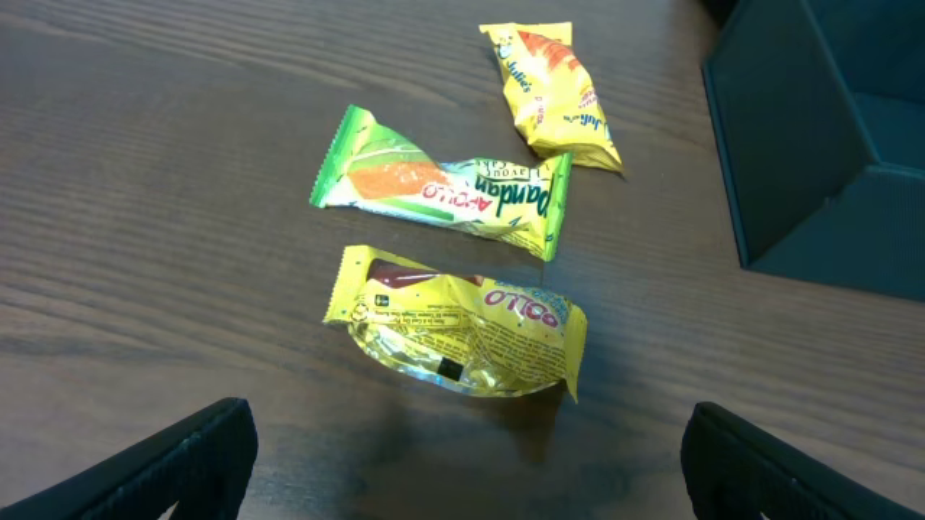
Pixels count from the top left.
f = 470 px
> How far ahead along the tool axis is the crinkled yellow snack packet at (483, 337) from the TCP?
8.1 centimeters
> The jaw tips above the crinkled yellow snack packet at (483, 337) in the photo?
no
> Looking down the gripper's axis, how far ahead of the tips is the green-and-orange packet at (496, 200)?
14.3 centimeters
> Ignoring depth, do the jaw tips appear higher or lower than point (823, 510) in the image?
higher
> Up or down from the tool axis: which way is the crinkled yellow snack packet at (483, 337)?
down
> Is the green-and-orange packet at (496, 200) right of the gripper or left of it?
right
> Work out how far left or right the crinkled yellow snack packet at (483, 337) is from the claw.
right: 0.7 centimeters
